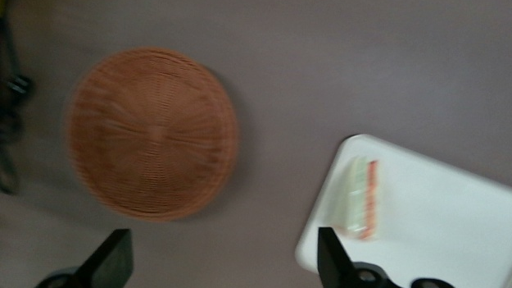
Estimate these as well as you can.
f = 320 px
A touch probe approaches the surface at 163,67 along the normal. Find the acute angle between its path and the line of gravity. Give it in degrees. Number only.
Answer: 53
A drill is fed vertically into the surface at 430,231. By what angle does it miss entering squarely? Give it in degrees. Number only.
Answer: 0
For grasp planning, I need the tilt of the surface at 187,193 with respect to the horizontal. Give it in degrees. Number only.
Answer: 45
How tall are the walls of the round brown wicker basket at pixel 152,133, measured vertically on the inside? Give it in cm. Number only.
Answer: 4.5
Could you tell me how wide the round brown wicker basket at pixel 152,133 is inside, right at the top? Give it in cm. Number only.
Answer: 27.5
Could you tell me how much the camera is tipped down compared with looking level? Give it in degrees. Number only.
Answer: 80
